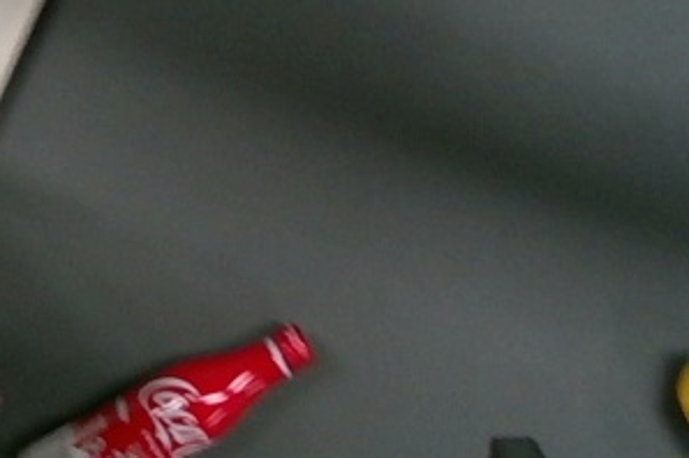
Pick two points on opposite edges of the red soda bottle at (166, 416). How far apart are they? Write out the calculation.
Real size ≈ 5.2 cm
Edge pixels: (148, 382), (189, 457)
Size in pixels = √((189 − 148)² + (457 − 382)²) = 85 px
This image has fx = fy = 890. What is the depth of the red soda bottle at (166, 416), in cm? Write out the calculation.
Depth = focal length × real size ÷ size in pixels = 890 × 5.2 ÷ 85 = 54.4 cm
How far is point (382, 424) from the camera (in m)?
0.589
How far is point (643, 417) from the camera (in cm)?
59.4
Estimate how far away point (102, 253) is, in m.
0.593
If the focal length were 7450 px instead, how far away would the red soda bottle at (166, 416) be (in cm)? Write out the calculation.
Depth = focal length × real size ÷ size in pixels = 7450 × 5.2 ÷ 85 = 455.8 cm
